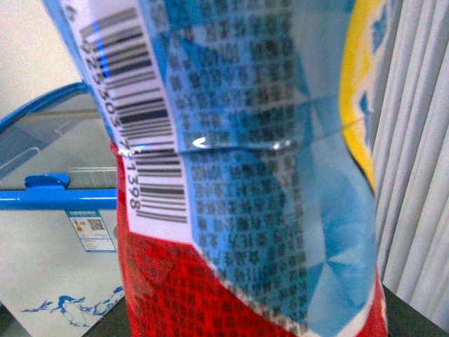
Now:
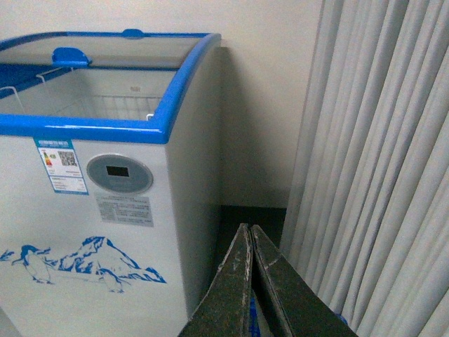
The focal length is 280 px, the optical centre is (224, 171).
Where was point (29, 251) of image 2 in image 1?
[66, 301]
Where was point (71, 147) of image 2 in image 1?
[99, 215]
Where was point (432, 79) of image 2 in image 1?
[418, 129]
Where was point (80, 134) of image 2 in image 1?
[105, 204]
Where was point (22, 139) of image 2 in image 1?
[55, 211]
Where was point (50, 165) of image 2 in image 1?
[80, 230]
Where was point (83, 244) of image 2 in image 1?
[115, 292]
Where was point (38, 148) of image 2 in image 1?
[69, 218]
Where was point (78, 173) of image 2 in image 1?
[106, 235]
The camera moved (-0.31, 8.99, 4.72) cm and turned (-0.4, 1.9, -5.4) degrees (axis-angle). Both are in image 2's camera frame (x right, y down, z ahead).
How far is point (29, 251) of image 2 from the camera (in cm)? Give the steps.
Match in image 1: (66, 301)
Lens distortion: small
Without the rotation = (66, 301) rotated by (0.4, -1.9, 5.4) degrees = (42, 285)
Shift in y = 285 − 251 = 34 px
Pixels from centre = 285 − 171 = 114 px
Depth = (focal length × move down − pixels from centre × move ahead) ÷ shift = (280 × 8.99 − 114 × 4.72) ÷ 34 = (2517.2 − 538.08) ÷ 34 = 1979.12 ÷ 34 = 58.2 cm
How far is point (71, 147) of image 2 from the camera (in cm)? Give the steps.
Match in image 1: (99, 215)
Lens distortion: small
Without the rotation = (99, 215) rotated by (0.4, -1.9, 5.4) degrees = (84, 201)
Shift in y = 201 − 147 = 54 px
Pixels from centre = 201 − 171 = 30 px
Depth = (focal length × move down − pixels from centre × move ahead) ÷ shift = (280 × 8.99 − 30 × 4.72) ÷ 54 = (2517.2 − 141.6) ÷ 54 = 2375.6 ÷ 54 = 44.0 cm
